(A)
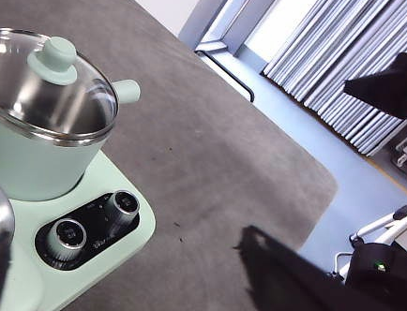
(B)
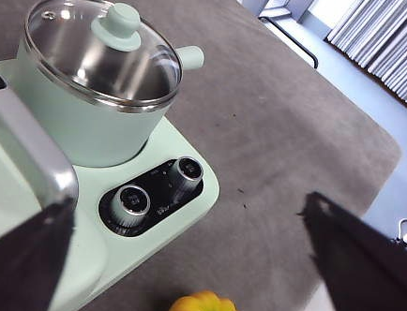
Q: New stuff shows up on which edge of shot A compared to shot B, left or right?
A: right
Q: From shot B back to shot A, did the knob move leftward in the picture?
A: yes
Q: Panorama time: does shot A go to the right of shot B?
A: yes
